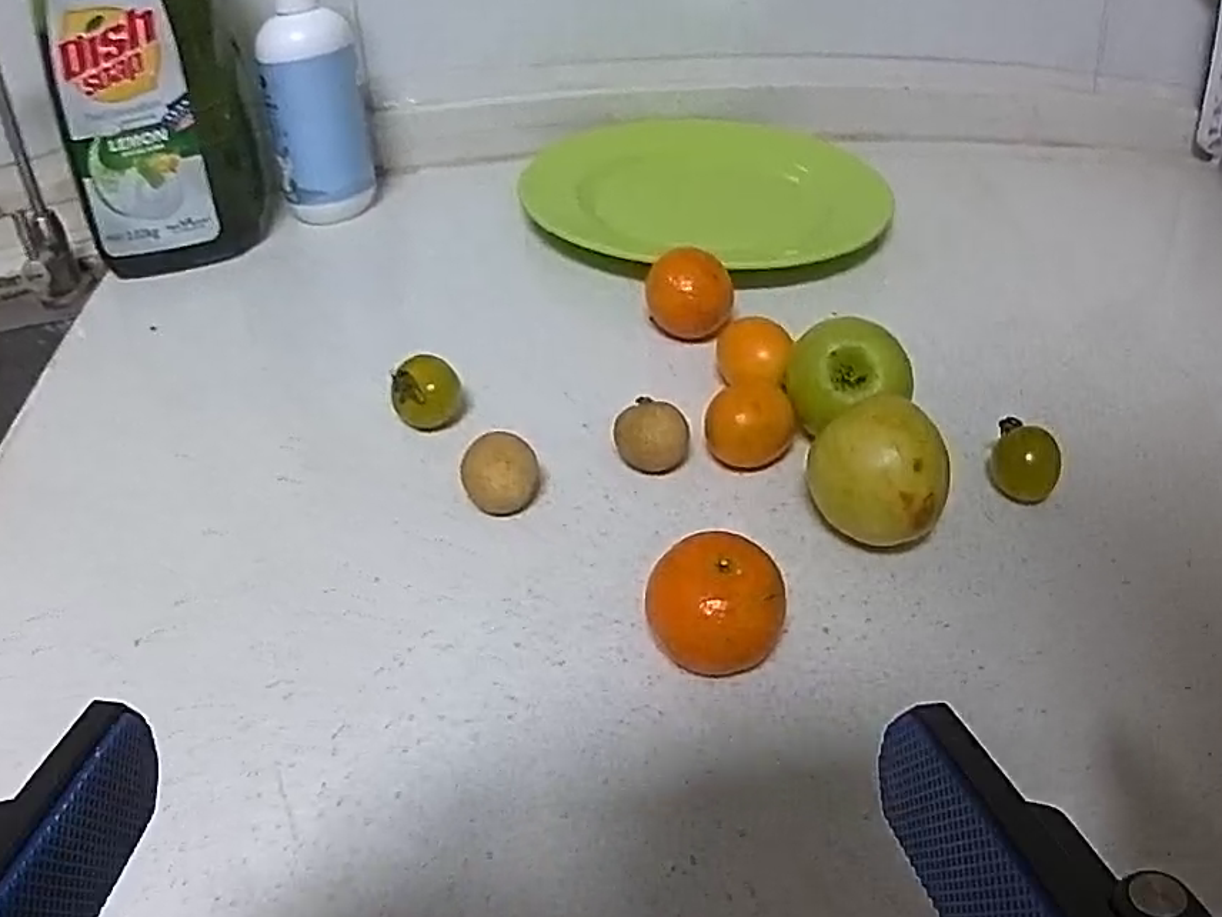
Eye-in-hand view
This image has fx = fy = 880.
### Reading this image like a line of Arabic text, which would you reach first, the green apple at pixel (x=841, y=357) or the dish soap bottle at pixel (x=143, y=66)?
The green apple.

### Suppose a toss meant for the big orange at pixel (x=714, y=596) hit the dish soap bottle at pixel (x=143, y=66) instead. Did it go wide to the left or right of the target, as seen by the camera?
Left.

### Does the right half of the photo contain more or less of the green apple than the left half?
More.

